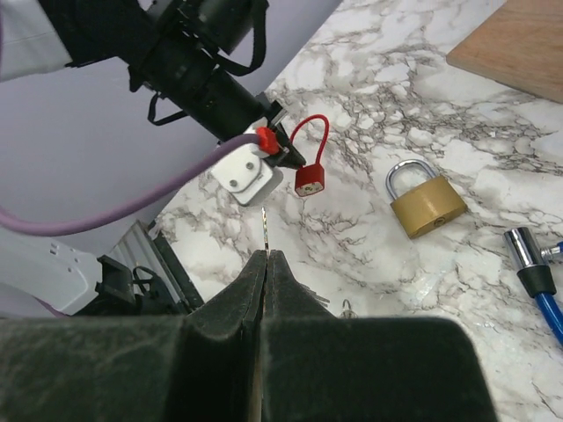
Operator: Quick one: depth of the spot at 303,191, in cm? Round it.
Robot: Maybe 40 centimetres.
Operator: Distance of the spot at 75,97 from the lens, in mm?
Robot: It's roughly 591 millimetres from the lens.
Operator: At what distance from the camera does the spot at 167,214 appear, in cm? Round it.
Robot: That's 69 centimetres.
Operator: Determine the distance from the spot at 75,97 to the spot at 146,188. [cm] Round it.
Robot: Approximately 21 centimetres.
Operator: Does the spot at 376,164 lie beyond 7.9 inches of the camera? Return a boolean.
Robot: True
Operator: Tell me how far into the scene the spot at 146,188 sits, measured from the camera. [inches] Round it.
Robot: It's roughly 29 inches from the lens.
